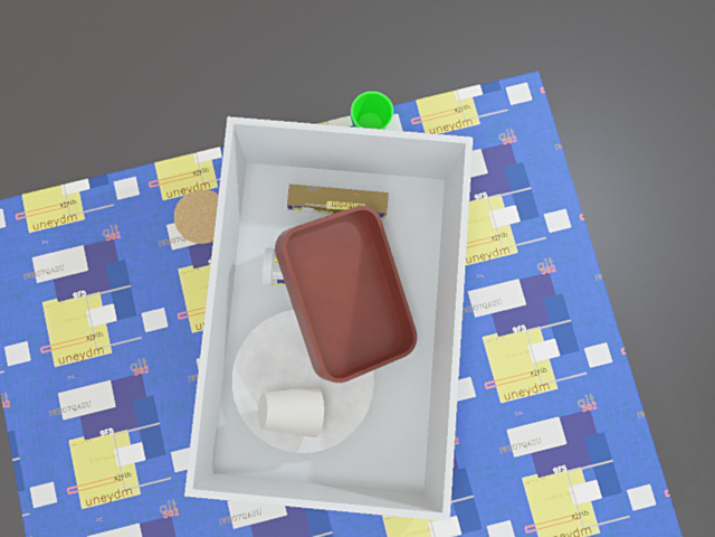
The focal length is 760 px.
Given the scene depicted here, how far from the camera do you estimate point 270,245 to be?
141.5cm

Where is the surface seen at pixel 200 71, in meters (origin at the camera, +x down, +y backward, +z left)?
(-0.555, -2.107, 0.442)

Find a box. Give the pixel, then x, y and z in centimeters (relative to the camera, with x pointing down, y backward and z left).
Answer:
(334, 199), at (-12.7, -139.3, 4.2)

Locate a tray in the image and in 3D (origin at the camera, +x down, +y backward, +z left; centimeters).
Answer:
[346, 293], at (4.5, -134.6, 1.9)

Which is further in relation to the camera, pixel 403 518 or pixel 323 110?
pixel 323 110

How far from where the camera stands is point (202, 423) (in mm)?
1176

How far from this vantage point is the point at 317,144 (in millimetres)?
1300

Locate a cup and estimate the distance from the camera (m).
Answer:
(372,111), 1.455 m

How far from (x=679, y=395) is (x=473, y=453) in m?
0.908

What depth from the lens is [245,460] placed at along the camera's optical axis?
53.23 inches

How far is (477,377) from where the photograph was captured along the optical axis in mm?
1398

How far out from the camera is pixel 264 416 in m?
1.275

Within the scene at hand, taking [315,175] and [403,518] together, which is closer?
[403,518]

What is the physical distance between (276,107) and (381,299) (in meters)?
0.924

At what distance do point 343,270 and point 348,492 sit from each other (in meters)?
0.380

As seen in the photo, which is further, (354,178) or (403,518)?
(354,178)

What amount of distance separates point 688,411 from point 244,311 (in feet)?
4.186

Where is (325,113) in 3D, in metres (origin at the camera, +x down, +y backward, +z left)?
(-0.431, -2.103, 0.089)

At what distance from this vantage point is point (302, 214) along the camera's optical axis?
56.18 inches

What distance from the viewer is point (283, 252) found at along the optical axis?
49.60 inches
